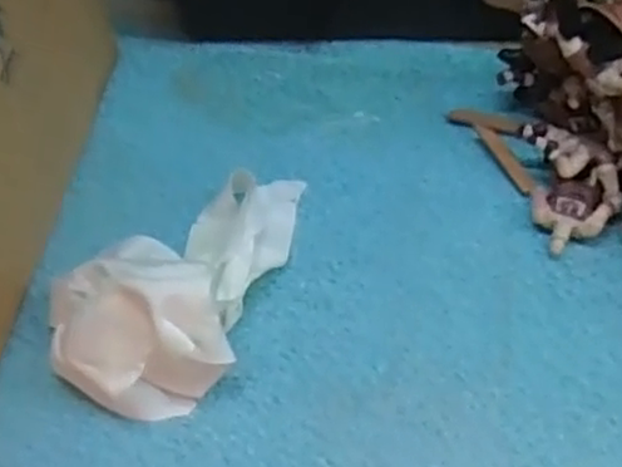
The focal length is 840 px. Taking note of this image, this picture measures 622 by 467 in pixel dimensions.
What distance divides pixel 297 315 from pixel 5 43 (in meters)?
0.166

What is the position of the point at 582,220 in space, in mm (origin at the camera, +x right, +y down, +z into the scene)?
(125, -6, 387)

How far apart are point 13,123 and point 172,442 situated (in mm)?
147

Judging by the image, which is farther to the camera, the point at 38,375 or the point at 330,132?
the point at 330,132

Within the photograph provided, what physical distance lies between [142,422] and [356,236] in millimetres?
130

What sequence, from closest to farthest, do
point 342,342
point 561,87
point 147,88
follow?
1. point 342,342
2. point 561,87
3. point 147,88

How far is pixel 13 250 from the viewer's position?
36.8cm

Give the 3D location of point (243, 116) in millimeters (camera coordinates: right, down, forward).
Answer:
(-36, -63, 454)

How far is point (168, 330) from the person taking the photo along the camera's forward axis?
31.8 cm

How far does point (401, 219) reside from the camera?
406 mm

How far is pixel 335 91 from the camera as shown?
0.460 m

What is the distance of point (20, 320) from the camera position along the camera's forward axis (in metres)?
0.373

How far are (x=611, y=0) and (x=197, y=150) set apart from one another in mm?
214

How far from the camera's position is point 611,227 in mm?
400

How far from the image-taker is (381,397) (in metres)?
0.353

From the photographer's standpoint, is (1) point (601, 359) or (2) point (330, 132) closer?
(1) point (601, 359)

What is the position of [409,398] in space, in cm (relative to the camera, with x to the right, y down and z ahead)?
(4.1, 6.9, 35.3)

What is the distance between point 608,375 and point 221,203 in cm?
19.2

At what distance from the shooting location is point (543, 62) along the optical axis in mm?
405

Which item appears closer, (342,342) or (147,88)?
(342,342)

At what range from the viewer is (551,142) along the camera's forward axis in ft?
1.299

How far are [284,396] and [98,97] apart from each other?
0.198 metres

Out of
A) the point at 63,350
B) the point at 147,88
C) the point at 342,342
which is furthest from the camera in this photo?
the point at 147,88
